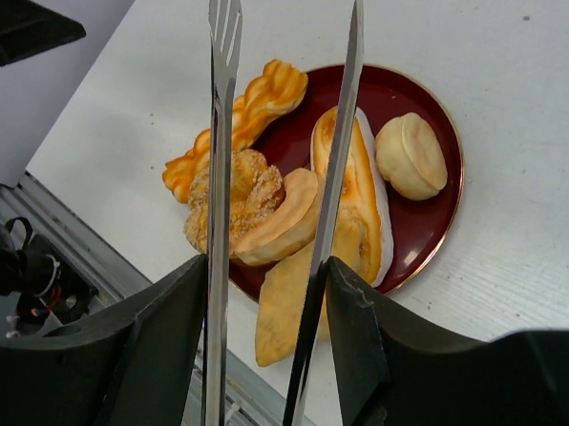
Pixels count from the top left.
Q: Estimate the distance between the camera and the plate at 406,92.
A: Roughly 426 mm
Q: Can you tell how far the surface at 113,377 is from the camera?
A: Roughly 65 mm
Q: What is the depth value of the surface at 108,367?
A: Roughly 63 mm
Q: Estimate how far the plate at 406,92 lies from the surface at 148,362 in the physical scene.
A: Roughly 419 mm
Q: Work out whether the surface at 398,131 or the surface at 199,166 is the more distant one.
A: The surface at 199,166
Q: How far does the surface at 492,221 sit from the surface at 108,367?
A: Roughly 370 mm
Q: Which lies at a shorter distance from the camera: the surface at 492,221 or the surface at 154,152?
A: The surface at 492,221
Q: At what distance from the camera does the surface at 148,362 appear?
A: Roughly 81 mm
